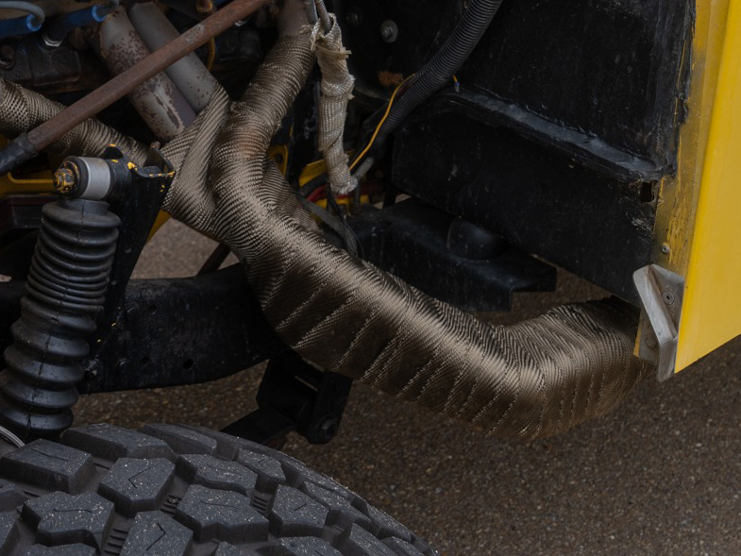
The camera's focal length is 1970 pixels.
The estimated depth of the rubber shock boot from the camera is 6.2 feet.
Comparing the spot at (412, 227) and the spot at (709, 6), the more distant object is the spot at (412, 227).
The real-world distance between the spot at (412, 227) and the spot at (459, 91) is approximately 0.6 feet.
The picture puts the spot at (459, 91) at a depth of 6.7 feet.
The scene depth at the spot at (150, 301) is 6.8 feet.
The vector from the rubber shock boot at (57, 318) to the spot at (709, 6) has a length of 2.2 feet.
